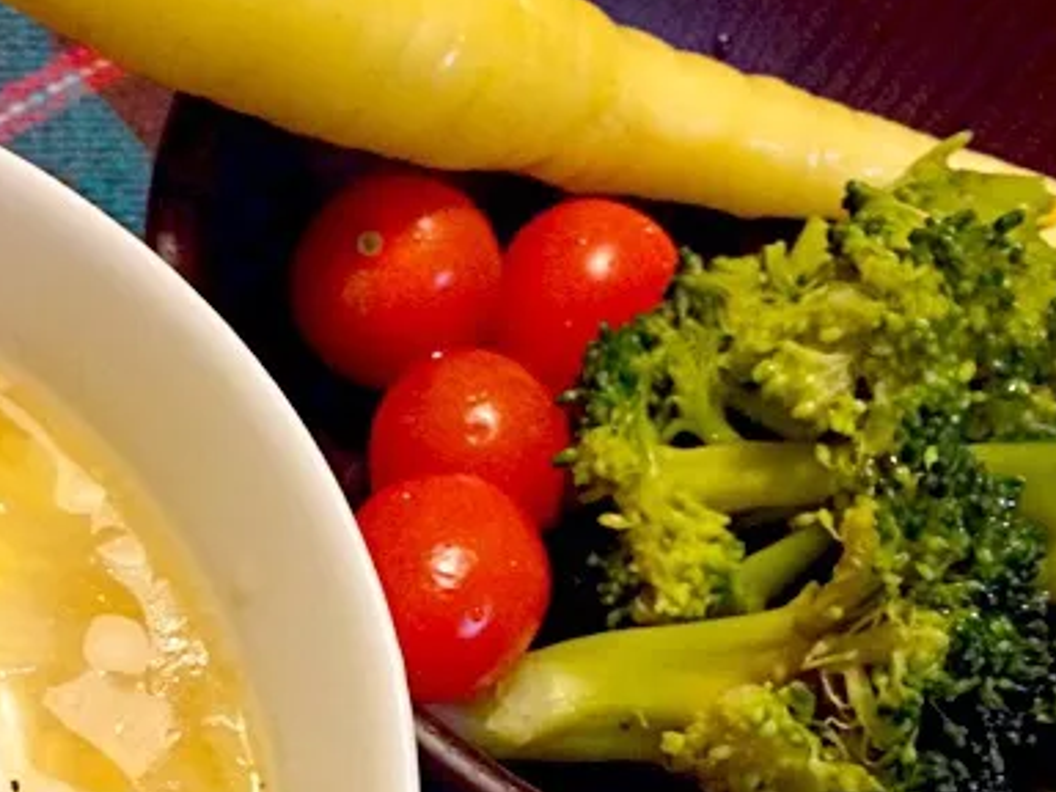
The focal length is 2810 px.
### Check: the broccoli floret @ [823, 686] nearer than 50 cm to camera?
Yes

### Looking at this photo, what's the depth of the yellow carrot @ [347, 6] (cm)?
Approx. 32.9 cm

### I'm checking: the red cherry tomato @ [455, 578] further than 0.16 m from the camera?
Yes

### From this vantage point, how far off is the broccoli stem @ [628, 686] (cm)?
Approx. 32.9 cm

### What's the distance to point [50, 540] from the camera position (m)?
Approx. 0.305 m

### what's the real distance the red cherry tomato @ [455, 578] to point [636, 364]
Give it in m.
Approx. 0.041 m

